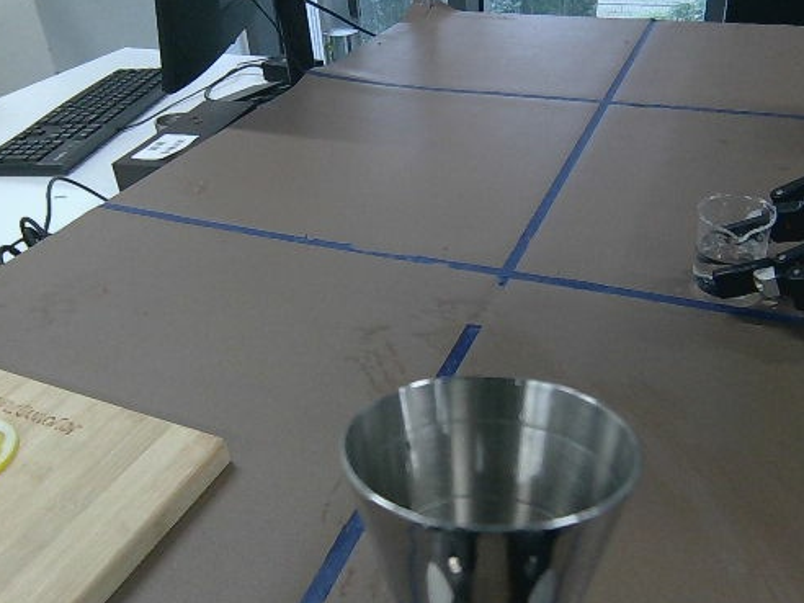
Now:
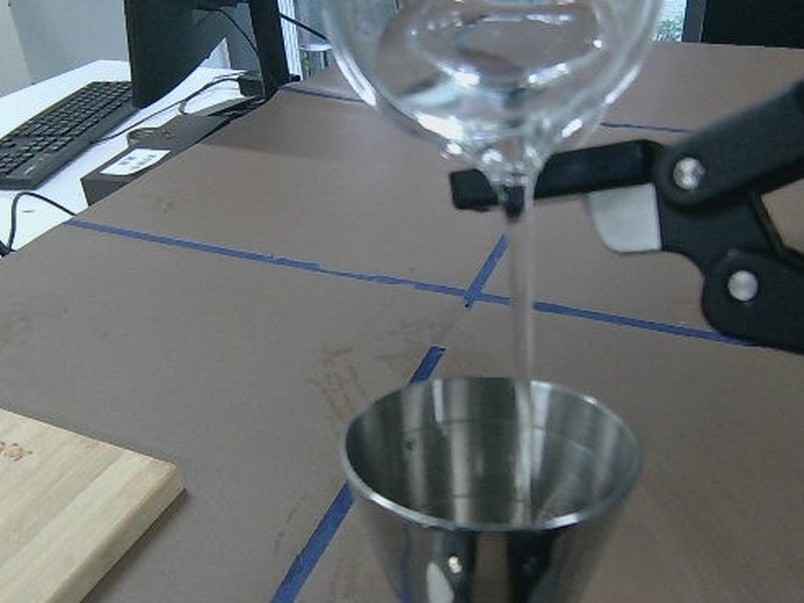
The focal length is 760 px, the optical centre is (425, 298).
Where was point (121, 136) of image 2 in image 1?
[149, 122]
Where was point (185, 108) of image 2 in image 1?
[211, 94]
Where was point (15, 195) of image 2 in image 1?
[49, 180]
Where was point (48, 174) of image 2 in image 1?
[78, 160]
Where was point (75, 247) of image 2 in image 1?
[112, 230]
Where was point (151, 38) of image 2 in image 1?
[180, 23]
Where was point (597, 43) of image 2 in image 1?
moved
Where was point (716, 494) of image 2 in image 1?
[757, 466]
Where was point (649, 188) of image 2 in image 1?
moved
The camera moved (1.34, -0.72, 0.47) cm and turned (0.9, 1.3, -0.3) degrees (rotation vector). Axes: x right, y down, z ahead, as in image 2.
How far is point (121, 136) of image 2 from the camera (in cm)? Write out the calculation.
Match in image 1: (149, 122)
Lens distortion: small
With the camera's turn undone = (149, 122) rotated by (-0.9, -1.3, 0.3) degrees = (131, 132)
Shift in x = 131 - 121 = 10 px
Pixels from centre = 131 - 425 = -294 px
Depth = (focal length · move right - pixels from centre · move ahead) / shift = (760 · 1.34 - (-294) · 0.47) / 10 = (1018.4 - (-138.18)) / 10 = 1156.58 / 10 = 115.7 cm
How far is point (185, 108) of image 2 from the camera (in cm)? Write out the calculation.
Match in image 1: (211, 94)
Lens distortion: small
With the camera's turn undone = (211, 94) rotated by (-0.9, -1.3, 0.3) degrees = (194, 104)
Shift in x = 194 - 185 = 9 px, too small to triangulate
Estimated depth ≈ 125.5 cm
